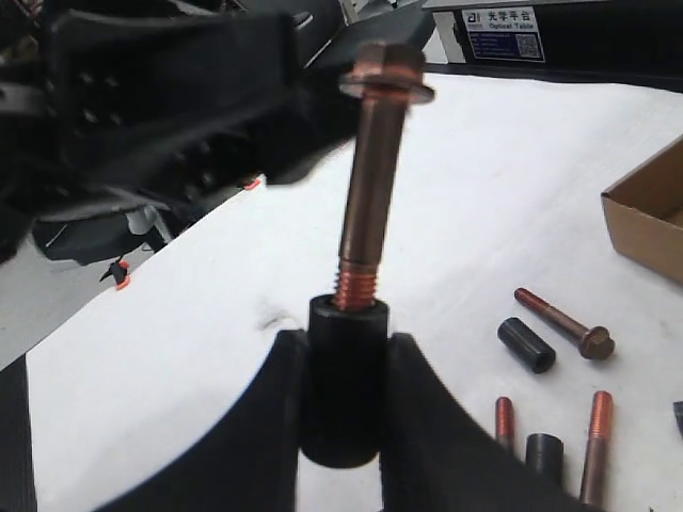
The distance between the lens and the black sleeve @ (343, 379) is 104 millimeters.
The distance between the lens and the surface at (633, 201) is 335 millimeters.
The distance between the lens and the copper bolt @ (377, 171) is 103 millimeters.
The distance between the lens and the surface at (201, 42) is 146 millimeters.
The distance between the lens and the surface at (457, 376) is 333 millimeters.
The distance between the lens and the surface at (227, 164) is 216 millimeters.
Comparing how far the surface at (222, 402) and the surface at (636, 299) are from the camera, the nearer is the surface at (636, 299).
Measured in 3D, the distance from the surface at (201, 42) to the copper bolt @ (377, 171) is 75 millimeters.
